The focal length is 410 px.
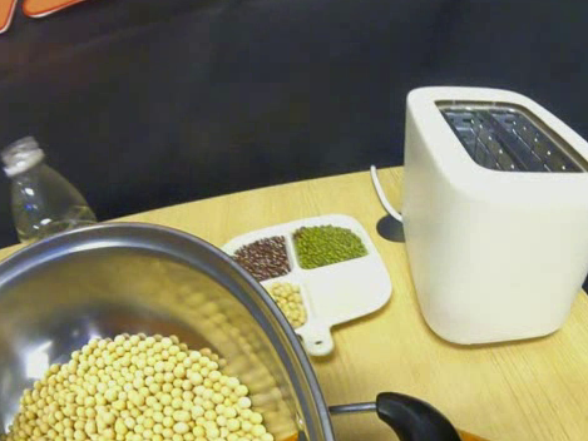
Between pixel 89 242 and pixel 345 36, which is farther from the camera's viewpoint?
pixel 345 36

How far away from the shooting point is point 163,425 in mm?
183

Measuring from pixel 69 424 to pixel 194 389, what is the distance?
0.295 ft

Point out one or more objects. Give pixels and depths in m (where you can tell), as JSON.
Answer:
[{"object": "pot", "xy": [94, 285], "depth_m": 0.233}, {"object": "white toaster", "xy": [502, 222]}]

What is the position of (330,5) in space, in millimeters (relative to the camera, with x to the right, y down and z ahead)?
(30, -312, 443)

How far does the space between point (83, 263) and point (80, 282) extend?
0.017 m

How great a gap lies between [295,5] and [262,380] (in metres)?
0.469

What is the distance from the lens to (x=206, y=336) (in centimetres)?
21.7

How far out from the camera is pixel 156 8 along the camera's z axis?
41.7cm

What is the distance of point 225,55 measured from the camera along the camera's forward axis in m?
0.473

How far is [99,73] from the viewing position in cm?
46.0

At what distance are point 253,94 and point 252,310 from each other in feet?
1.359

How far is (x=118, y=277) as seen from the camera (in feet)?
0.751

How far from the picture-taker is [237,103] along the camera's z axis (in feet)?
1.698

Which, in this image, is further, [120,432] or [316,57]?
[316,57]

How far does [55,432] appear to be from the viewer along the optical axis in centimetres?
17.9

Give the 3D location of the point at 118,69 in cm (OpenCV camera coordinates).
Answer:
(-24.0, -22.8, 46.3)
